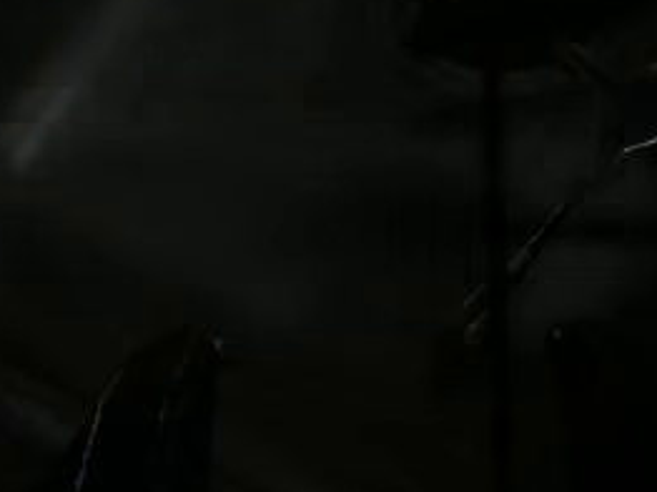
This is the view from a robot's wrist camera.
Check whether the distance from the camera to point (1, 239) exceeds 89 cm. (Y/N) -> N
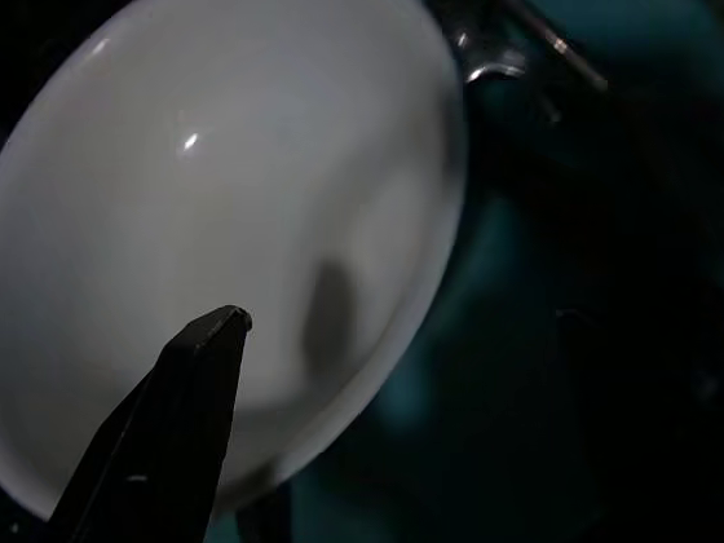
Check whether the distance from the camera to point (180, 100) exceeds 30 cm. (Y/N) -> N
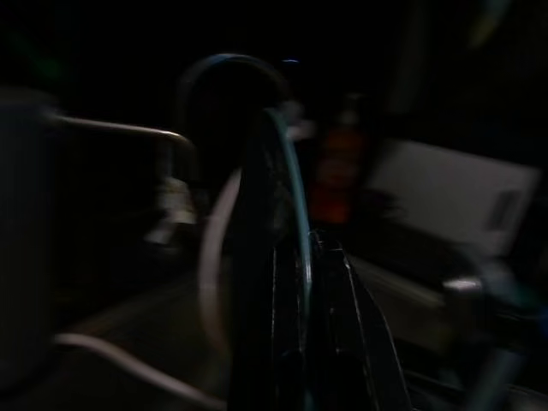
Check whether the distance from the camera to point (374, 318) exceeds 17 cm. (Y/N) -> N
